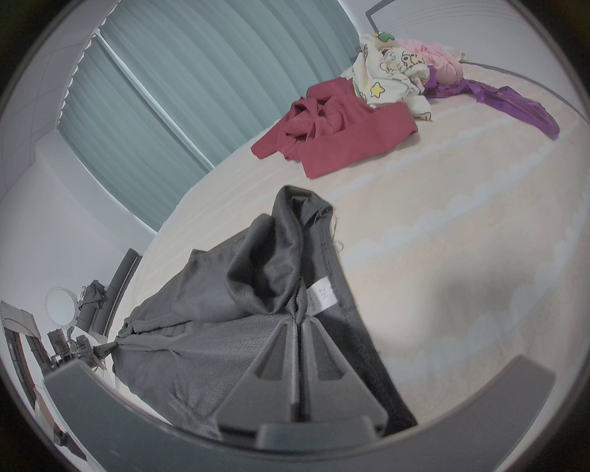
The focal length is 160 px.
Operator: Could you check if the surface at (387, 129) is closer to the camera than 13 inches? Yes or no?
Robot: Yes.
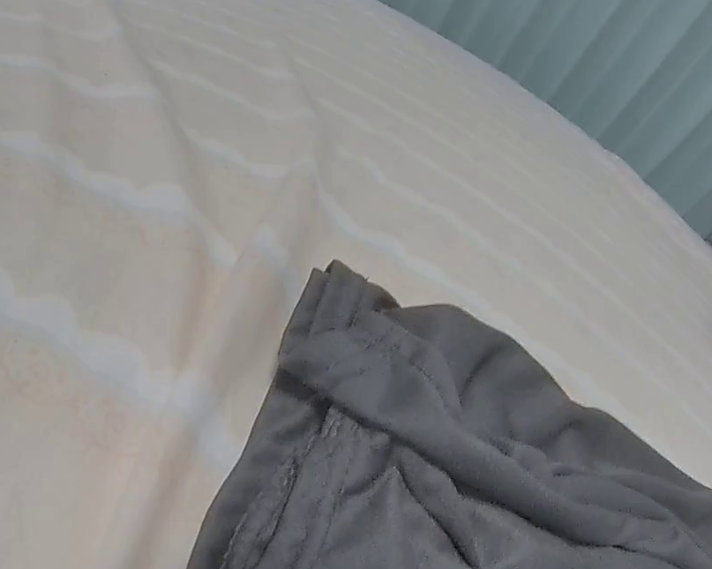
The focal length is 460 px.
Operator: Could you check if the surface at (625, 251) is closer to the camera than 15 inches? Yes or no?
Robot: No.
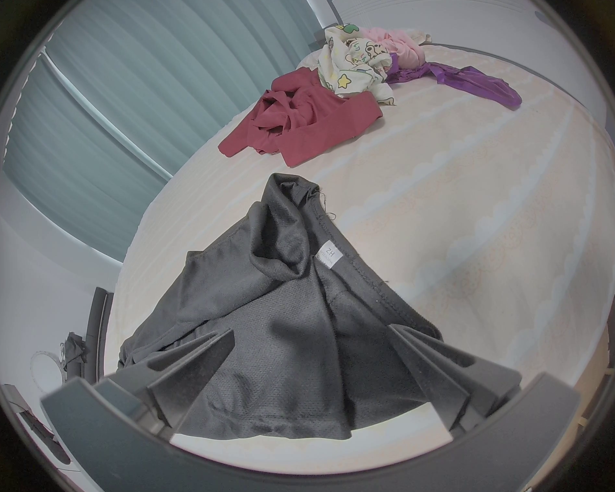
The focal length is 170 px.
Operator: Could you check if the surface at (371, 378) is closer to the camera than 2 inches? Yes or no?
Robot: No.
